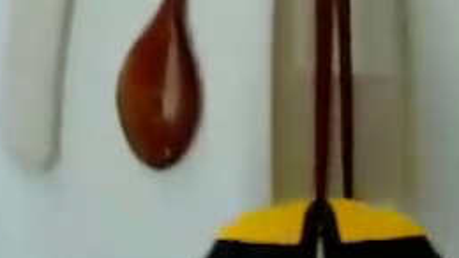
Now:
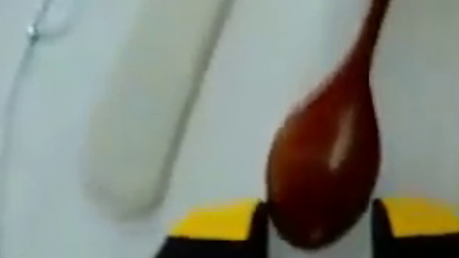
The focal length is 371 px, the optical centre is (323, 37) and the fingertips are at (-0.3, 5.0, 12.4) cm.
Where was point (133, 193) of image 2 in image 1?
[35, 146]
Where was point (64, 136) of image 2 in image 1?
out of view
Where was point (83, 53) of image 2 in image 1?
out of view
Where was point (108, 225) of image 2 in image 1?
[31, 180]
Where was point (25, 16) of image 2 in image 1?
out of view
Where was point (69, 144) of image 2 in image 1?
out of view
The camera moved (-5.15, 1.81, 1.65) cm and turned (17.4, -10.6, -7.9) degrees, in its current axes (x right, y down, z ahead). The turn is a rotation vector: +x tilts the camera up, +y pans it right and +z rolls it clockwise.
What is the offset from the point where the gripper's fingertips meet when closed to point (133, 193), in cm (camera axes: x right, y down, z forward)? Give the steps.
Same point in image 1: (35, 146)
Lens distortion: too large to triangulate
Estimated depth: about 13.7 cm
Right of the camera: about -8.4 cm
Down from the camera: about 6.9 cm
Offset = (right, down, depth) - fingertips = (-8.4, 6.9, 13.7) - (-0.3, 5.0, 12.4) = (-8.1, 1.9, 1.3) cm
Would the fingertips close on that exact spot? no
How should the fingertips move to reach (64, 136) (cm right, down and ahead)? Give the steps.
Same point in image 1: out of view, so can't triangulate
Estimated depth: about 15.9 cm
Right of the camera: about -14.0 cm
Down from the camera: about 5.4 cm
Offset = (right, down, depth) - fingertips = (-14.0, 5.4, 15.9) - (-0.3, 5.0, 12.4) = (-13.7, 0.4, 3.5) cm
Would the fingertips close on that exact spot? no
